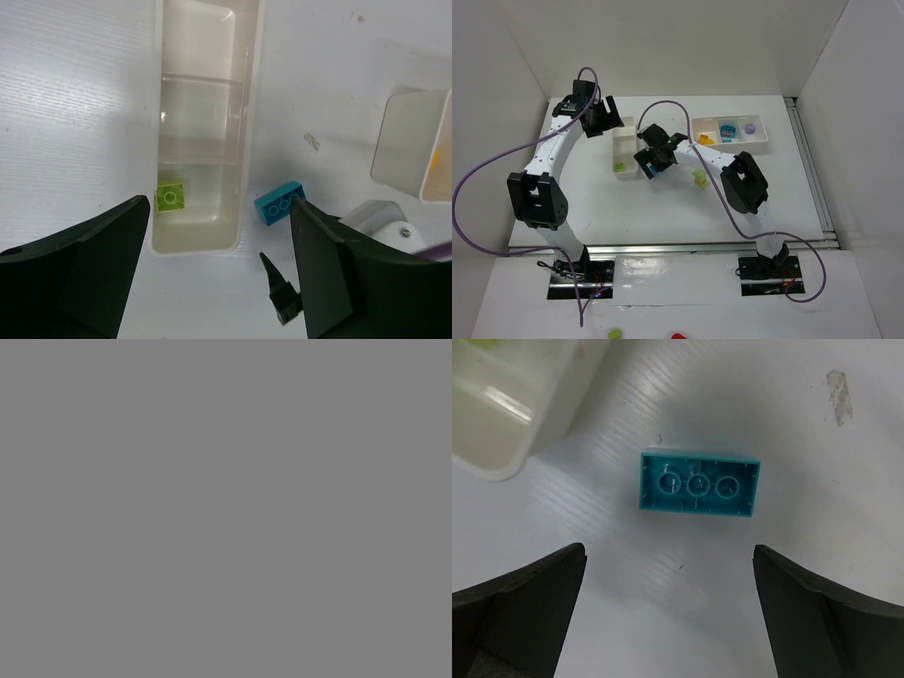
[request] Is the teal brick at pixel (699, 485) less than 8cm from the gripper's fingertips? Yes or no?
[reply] Yes
